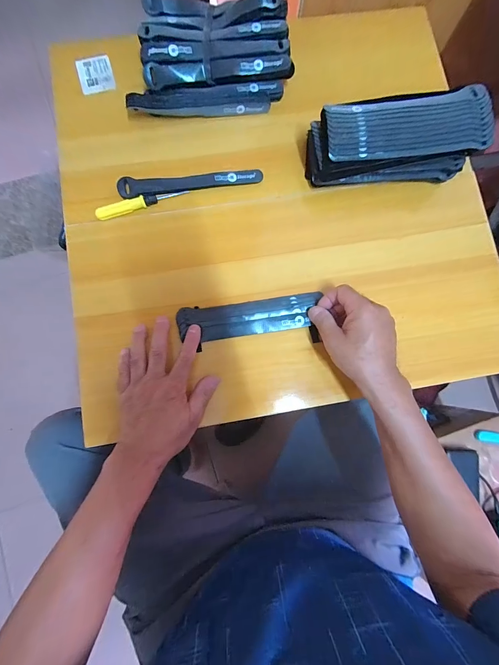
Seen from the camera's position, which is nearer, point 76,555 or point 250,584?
point 76,555

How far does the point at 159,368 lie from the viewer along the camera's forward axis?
0.362m

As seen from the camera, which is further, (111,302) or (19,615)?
(111,302)

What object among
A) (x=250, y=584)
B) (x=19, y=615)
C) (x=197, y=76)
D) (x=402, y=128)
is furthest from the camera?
(x=197, y=76)

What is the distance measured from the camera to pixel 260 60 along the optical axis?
1.334 ft

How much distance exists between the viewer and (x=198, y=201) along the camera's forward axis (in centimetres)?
41.9

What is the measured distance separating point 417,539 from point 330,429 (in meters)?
0.217

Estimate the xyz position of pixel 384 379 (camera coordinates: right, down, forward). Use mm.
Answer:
(149, 51, 326)

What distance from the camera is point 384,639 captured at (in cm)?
23.3

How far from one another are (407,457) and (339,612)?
155 millimetres

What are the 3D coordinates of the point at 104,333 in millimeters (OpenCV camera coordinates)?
(-191, 2, 392)

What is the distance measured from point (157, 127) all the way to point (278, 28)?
208 millimetres

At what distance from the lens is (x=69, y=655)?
0.264 metres

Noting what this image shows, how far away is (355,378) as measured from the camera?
1.100ft

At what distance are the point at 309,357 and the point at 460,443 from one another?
52.2 cm

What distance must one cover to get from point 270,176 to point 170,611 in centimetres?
61.8

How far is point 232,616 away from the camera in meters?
0.284

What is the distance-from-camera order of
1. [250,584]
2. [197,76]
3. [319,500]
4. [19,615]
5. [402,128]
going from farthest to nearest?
[319,500] → [197,76] → [402,128] → [250,584] → [19,615]

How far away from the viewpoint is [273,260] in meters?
0.445

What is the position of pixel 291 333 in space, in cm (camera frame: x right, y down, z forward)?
(5.6, 0.1, 40.3)

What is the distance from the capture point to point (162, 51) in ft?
1.290

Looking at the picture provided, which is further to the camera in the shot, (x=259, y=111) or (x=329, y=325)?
(x=259, y=111)

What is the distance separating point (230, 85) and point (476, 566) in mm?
637
